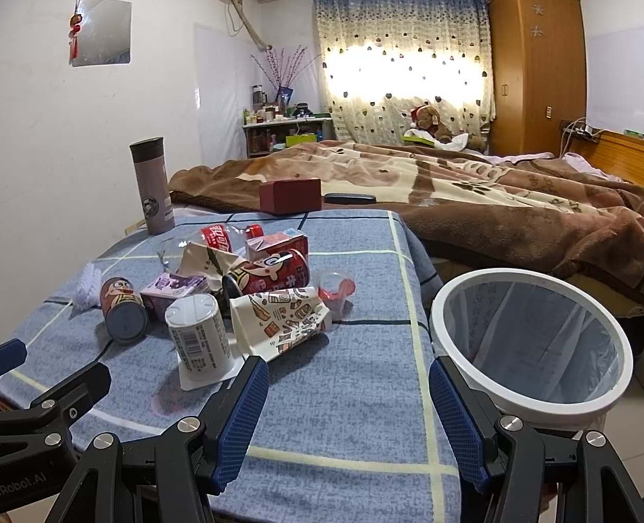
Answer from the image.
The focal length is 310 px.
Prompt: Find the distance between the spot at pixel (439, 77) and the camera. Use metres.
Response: The spot at pixel (439, 77) sits about 2.246 metres away.

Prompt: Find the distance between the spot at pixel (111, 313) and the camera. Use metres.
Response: The spot at pixel (111, 313) sits about 0.261 metres away.

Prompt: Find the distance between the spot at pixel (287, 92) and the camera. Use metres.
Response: The spot at pixel (287, 92) sits about 2.567 metres away.

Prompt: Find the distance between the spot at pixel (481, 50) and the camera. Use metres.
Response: The spot at pixel (481, 50) sits about 1.972 metres away.

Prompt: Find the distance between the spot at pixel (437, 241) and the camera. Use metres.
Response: The spot at pixel (437, 241) sits about 0.684 metres away.

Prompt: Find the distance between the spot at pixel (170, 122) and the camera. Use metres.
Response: The spot at pixel (170, 122) sits about 1.558 metres away.

